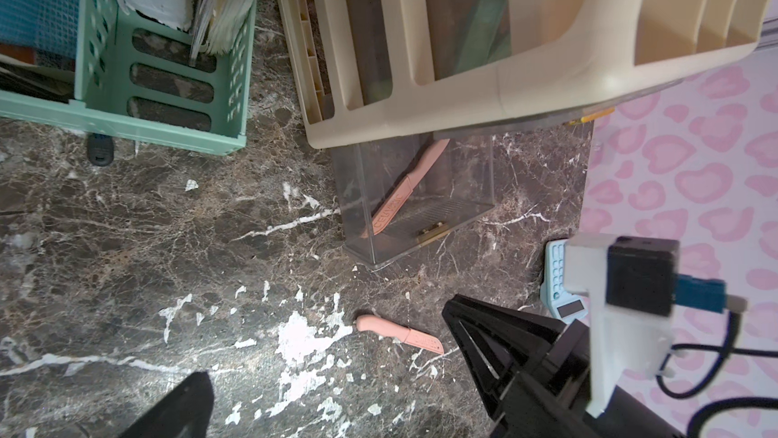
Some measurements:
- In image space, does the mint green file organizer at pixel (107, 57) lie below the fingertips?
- No.
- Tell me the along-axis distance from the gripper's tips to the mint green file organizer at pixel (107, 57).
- Around 0.162 meters.
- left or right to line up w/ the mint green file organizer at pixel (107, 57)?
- Left.
